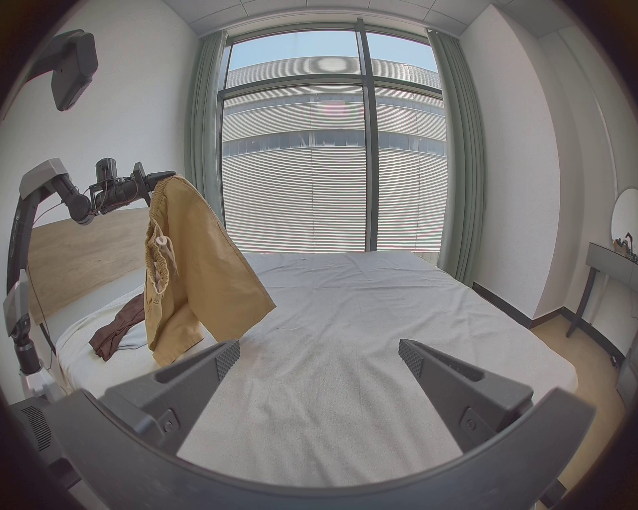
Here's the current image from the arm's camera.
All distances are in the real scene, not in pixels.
A straight line from the point at 225,110 to the point at 262,150 would be 2 feet long.
The distance from the camera to the point at 279,386 is 1 foot.
Seen from the camera, the point at 384,257 lies at a depth of 4 feet.
The distance from the camera to the point at 434,160 is 4 feet.
In the real scene, the point at 279,386 and the point at 450,167 are separated by 6 feet, point to point.
